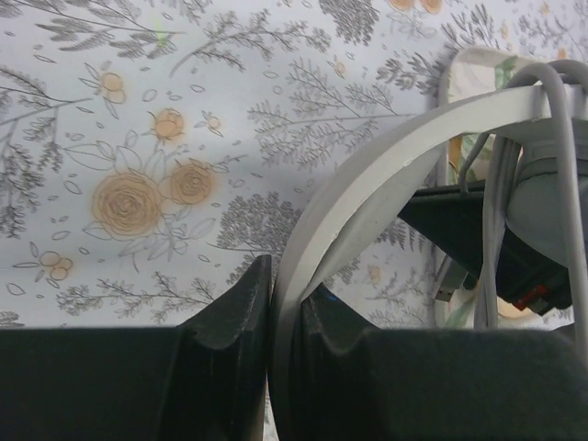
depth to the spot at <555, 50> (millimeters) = 443
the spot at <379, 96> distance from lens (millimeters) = 310
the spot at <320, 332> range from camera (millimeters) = 73
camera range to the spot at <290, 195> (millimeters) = 275
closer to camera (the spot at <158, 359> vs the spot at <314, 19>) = spot at <158, 359>
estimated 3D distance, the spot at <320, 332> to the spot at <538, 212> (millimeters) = 111
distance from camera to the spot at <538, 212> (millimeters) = 135
